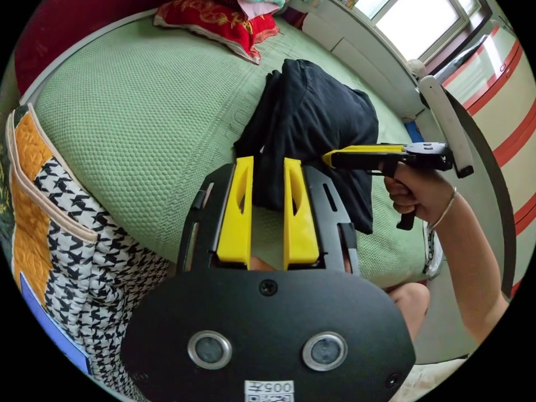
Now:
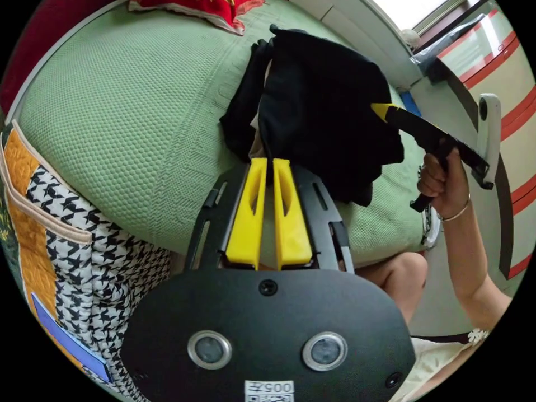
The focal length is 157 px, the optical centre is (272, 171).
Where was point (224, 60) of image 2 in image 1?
[240, 87]
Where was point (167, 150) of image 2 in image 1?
[183, 166]
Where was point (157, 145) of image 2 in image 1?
[174, 160]
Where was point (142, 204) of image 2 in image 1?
[154, 214]
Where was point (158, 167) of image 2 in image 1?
[173, 181]
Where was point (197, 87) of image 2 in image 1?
[215, 110]
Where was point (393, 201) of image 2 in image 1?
[394, 230]
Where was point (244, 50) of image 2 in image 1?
[259, 79]
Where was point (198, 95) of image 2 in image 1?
[216, 118]
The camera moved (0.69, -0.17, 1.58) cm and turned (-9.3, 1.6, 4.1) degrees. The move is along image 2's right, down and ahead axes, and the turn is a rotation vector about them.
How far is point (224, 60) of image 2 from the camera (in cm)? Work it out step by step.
Same point in image 1: (240, 87)
Lens distortion: too large to triangulate
Estimated depth ~ 29.2 cm
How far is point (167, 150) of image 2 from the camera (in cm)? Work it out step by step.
Same point in image 1: (183, 166)
Lens distortion: too large to triangulate
Estimated depth ~ 18.8 cm
